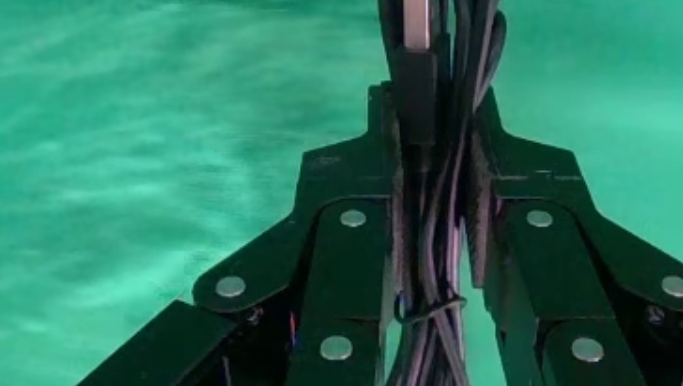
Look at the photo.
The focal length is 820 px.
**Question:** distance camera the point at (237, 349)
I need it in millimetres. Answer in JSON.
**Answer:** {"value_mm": 97}

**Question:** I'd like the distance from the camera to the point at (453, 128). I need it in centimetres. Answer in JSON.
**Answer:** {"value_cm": 13.9}

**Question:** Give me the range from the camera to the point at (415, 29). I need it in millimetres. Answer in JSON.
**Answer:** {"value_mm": 137}

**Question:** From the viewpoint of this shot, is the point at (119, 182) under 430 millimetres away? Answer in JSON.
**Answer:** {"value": true}

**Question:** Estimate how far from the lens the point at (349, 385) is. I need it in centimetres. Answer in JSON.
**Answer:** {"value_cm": 8.4}

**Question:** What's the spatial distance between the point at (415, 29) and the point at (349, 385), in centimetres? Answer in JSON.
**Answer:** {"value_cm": 7.2}

